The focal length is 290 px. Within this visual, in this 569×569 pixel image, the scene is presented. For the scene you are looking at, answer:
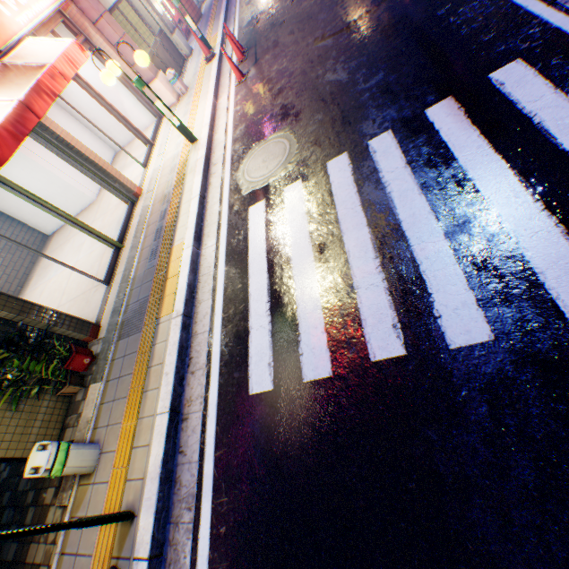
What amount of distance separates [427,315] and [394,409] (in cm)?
91

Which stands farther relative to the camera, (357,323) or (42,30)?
(42,30)

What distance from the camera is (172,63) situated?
1079cm

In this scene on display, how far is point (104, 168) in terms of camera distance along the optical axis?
6.80m

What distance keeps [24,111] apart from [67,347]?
391 cm

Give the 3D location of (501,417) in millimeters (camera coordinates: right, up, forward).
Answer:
(1607, -982, 2124)

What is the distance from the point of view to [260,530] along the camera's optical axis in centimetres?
265

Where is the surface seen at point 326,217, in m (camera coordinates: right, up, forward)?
(0.59, 0.93, 3.98)

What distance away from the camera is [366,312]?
305 centimetres

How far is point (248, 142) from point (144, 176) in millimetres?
3733

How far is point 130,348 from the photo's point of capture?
15.5 feet

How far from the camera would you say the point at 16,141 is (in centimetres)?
427

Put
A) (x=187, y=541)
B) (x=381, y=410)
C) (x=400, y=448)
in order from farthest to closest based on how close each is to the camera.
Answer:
(x=187, y=541), (x=381, y=410), (x=400, y=448)

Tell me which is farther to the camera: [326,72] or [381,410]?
[326,72]

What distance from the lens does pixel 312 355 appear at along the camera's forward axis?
3.16m

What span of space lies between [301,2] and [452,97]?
765 centimetres

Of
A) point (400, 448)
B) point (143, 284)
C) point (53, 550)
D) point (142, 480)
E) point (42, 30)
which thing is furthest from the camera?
point (42, 30)

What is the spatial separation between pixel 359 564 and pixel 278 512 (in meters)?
0.78

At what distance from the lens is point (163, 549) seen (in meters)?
3.04

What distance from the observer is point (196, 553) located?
2.87m

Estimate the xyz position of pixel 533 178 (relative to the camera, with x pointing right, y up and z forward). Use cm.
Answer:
(239, 102, 275)

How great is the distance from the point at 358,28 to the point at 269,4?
21.5 ft

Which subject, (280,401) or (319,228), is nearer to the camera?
(280,401)
